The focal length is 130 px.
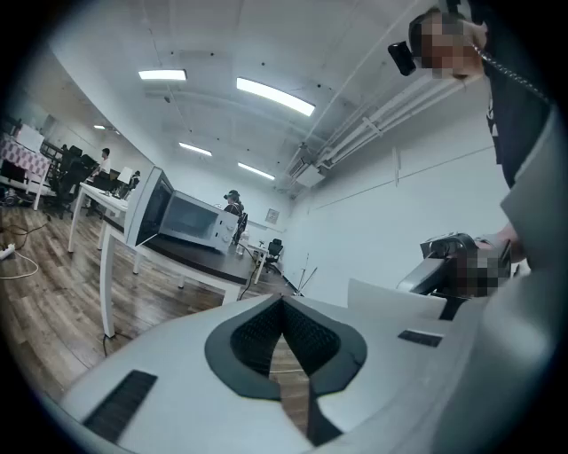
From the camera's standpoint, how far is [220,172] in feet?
14.837

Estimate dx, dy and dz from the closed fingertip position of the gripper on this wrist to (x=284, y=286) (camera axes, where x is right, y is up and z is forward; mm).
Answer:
(-6, -1365, 2910)

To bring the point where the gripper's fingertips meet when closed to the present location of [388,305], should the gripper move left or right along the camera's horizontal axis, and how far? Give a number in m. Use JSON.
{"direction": "right", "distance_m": 0.068}

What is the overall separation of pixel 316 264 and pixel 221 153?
4621 millimetres

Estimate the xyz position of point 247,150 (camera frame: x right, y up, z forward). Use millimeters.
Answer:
(-1143, 2373, 3717)

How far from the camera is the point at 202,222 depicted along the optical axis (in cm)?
74.3

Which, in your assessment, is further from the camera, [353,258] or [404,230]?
[353,258]

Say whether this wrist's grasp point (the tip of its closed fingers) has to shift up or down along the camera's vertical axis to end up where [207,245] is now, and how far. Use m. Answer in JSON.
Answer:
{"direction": "down", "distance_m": 0.054}

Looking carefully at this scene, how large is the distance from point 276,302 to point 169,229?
77.4 centimetres

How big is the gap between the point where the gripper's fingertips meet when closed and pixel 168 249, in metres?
0.559

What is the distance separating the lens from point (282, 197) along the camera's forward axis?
519.7 cm

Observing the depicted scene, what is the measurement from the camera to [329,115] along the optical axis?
6.645 ft

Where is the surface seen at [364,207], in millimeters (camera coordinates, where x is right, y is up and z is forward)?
(1221, 309, 1861)

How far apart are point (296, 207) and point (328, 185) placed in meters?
1.788

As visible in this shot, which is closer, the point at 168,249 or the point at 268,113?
the point at 168,249

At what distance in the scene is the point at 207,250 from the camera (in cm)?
68.4

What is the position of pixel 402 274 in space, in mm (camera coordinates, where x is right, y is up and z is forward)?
(1185, -476, 1047)

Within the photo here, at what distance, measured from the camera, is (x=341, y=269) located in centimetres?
191.8

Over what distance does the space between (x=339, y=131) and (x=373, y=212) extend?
1628 mm

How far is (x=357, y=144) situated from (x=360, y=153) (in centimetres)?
58.7

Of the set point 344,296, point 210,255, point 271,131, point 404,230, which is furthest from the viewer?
point 271,131

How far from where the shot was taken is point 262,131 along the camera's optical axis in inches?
113.85

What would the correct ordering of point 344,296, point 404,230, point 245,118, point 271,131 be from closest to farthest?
point 404,230
point 344,296
point 245,118
point 271,131

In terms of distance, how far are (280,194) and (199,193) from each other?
3051 millimetres

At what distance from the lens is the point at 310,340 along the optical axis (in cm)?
6.7

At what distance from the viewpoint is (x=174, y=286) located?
127.7 cm

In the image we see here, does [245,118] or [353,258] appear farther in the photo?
[245,118]
